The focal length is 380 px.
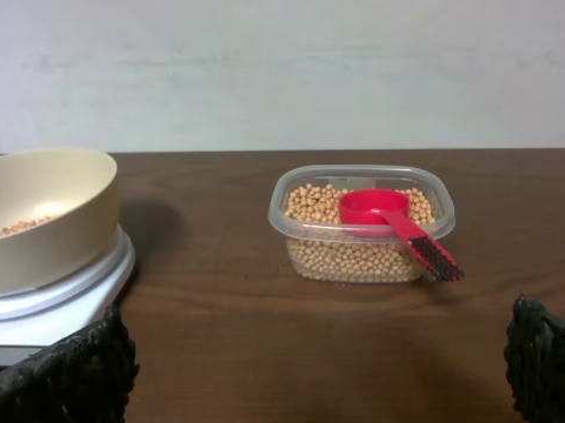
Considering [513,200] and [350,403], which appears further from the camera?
[513,200]

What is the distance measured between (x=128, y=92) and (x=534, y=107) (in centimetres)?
61.7

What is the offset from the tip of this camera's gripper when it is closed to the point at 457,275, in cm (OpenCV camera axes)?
(10.3, 0.6, 13.8)

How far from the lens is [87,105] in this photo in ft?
2.004

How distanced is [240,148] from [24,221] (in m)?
0.319

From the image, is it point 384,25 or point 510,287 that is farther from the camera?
point 384,25

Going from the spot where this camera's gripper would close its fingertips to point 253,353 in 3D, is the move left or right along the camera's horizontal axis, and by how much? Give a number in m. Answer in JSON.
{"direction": "left", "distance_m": 0.028}

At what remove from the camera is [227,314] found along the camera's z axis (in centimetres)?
32.8

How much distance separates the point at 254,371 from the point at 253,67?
430mm

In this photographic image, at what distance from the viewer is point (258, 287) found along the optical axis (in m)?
0.353

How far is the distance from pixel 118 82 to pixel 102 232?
34.8cm

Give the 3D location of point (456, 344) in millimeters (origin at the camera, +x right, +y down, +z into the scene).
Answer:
(132, 102, 280)

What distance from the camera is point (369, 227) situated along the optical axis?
0.961 ft

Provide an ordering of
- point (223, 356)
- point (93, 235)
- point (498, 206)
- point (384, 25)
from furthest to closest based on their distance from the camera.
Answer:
1. point (384, 25)
2. point (498, 206)
3. point (93, 235)
4. point (223, 356)

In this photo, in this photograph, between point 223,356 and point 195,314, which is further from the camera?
point 195,314

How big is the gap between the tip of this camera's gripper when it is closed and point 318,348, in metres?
0.209

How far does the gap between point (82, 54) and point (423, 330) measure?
58.3 cm

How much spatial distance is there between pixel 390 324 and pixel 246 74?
1.365 feet

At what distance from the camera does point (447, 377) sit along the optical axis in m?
0.257

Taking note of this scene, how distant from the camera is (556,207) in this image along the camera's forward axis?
1.408ft

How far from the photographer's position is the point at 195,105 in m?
0.595

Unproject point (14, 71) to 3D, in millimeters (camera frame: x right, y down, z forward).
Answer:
(-396, -209, 594)

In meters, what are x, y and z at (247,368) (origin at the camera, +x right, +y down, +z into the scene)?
(-0.025, 0.114, 0.281)

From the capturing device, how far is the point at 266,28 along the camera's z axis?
0.529 metres

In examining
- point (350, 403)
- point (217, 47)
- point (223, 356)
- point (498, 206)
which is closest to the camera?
point (350, 403)

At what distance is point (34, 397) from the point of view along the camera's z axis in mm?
71

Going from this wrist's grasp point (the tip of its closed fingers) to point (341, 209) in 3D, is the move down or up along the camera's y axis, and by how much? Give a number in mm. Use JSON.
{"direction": "up", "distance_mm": 36}
